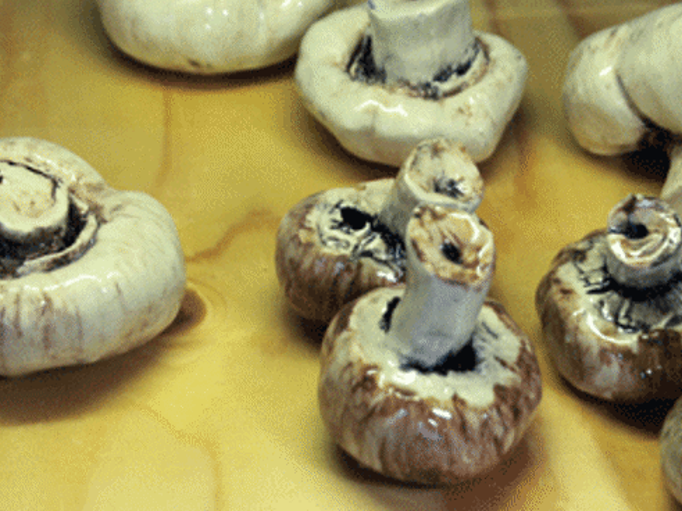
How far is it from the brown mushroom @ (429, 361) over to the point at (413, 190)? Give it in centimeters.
3.4
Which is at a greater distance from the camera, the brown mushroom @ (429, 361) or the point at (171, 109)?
point at (171, 109)
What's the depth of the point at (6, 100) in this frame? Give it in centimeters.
41.9
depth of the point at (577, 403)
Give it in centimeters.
35.0
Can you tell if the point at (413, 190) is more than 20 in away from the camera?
No.
